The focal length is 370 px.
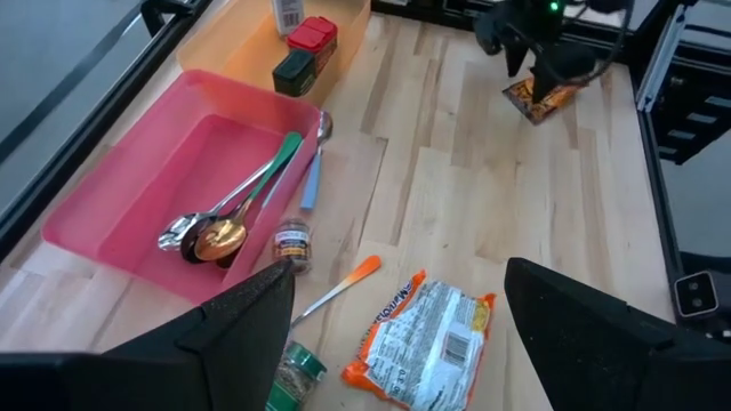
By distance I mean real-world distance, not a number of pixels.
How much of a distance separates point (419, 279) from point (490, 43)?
1.054 ft

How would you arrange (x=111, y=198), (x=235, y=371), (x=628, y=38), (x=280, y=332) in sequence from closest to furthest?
(x=235, y=371) → (x=280, y=332) → (x=111, y=198) → (x=628, y=38)

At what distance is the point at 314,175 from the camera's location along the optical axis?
0.461 metres

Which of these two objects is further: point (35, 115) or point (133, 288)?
point (35, 115)

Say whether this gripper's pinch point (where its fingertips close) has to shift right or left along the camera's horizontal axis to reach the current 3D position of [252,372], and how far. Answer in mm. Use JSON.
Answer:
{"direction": "left", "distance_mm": 34}

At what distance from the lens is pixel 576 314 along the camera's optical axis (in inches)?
2.97

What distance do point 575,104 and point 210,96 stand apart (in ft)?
1.759

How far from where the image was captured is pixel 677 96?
0.650 meters

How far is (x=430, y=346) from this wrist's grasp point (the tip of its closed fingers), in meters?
0.257

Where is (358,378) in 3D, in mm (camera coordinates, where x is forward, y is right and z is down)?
(339, -10, 156)

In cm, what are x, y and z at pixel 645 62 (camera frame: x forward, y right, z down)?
(58.9, 44.7, -23.6)

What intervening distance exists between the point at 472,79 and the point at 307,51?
26.7 cm

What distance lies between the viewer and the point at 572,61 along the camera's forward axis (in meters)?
0.445

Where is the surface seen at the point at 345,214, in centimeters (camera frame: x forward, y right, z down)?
(44.8, -2.8, 0.6)

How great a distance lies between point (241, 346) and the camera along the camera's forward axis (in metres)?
0.071

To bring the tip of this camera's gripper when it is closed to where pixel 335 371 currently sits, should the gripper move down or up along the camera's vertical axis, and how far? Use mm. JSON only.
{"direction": "down", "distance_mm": 139}

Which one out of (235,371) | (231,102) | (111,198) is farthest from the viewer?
(231,102)

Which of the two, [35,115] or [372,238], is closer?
[372,238]

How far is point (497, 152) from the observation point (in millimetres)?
511

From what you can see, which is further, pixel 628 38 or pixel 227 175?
pixel 628 38

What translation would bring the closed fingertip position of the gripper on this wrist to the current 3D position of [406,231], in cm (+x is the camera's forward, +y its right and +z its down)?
(33.2, 3.4, 0.8)

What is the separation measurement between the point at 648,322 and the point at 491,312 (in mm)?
329

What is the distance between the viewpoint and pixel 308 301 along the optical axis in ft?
1.284

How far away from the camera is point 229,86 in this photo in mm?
462

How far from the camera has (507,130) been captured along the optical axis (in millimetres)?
532

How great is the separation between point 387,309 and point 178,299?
218 millimetres

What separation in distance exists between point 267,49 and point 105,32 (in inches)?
74.84
